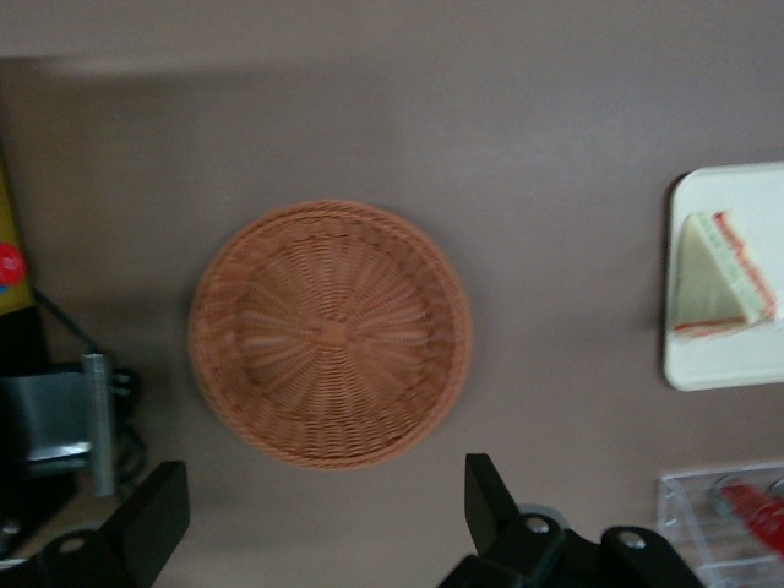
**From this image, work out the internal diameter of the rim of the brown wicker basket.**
27cm.

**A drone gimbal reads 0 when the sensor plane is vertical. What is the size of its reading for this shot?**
79°.

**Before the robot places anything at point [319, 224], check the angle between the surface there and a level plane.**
60°.

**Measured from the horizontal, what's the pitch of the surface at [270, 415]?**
53°.

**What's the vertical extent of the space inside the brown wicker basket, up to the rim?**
5cm.

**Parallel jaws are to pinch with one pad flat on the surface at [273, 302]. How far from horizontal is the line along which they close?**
89°.

